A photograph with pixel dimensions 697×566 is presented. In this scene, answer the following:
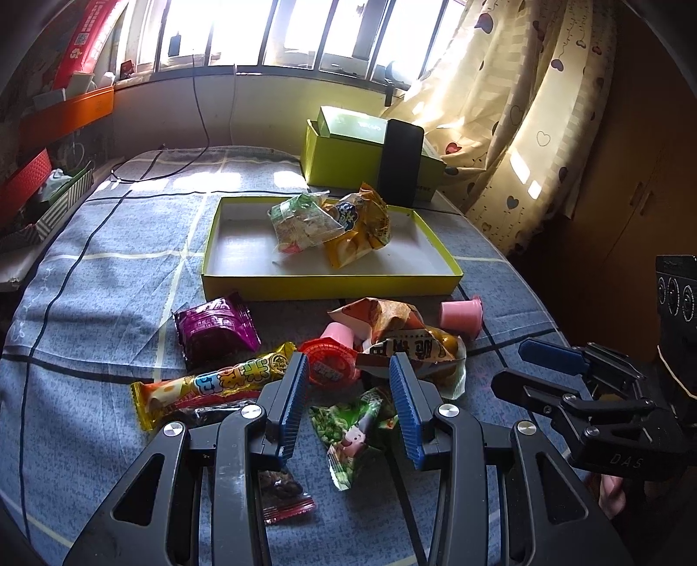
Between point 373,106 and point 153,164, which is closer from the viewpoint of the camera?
point 153,164

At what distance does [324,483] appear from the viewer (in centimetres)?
14.5

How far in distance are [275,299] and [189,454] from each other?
0.613ft

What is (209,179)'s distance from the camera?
1.291ft

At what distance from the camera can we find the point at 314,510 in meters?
0.128

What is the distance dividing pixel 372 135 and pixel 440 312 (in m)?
0.354

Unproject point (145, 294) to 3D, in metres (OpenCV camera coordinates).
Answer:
(-0.194, 0.002, 0.205)

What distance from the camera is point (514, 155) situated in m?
0.660

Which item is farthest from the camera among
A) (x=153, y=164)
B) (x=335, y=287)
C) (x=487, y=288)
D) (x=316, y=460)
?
(x=153, y=164)

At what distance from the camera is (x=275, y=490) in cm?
12.7

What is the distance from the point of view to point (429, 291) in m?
0.295

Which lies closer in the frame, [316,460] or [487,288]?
[316,460]

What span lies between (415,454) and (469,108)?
2.639ft

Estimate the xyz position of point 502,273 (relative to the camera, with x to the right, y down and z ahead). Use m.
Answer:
(0.254, -0.031, 0.385)

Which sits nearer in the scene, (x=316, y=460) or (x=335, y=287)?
(x=316, y=460)

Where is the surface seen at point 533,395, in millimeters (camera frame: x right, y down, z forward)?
(98, 54, 107)

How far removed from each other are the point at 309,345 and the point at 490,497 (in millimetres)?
194

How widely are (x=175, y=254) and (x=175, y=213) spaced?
96 mm

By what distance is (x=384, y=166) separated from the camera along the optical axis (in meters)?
0.435

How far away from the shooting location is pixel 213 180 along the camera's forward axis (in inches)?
15.52

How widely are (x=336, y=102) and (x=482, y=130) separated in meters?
0.403

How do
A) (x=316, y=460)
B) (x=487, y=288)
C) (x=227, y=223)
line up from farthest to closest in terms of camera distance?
(x=487, y=288)
(x=227, y=223)
(x=316, y=460)

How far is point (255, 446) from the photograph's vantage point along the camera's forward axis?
68 mm
